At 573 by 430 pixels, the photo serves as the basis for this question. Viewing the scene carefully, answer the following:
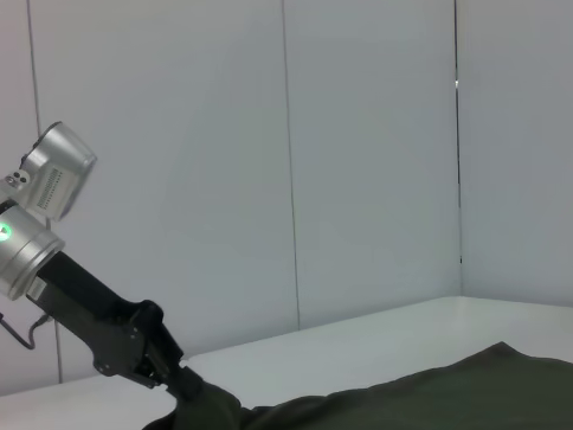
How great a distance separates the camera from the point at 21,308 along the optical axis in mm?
874

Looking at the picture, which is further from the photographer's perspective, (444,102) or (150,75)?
(444,102)

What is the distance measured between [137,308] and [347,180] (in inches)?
26.54

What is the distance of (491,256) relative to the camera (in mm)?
1296

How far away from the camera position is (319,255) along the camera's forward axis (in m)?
1.159

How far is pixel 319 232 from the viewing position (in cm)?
115.9

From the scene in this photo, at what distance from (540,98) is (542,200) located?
0.168m

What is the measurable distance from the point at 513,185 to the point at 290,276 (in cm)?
43.2

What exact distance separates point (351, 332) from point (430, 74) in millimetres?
507

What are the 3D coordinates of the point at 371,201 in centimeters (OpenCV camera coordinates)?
(14.5, -2.2, 122.4)

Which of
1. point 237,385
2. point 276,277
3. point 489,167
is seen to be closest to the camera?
point 237,385

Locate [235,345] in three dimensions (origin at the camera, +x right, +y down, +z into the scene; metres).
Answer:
(-0.077, 0.194, 1.058)

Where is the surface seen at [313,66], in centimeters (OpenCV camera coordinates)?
(4.2, -23.3, 114.0)

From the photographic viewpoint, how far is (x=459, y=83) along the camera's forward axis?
1.332 m

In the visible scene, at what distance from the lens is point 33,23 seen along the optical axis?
2.895 feet

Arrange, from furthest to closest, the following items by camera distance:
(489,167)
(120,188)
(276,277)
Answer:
(489,167) → (276,277) → (120,188)

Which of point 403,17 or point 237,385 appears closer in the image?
point 237,385

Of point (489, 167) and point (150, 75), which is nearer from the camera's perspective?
point (150, 75)

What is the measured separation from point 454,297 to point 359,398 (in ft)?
2.166

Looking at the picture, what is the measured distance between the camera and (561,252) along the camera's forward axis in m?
1.178

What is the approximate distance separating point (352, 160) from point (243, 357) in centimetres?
40.8

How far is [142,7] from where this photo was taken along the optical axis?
965mm

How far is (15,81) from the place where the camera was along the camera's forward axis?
2.858 feet
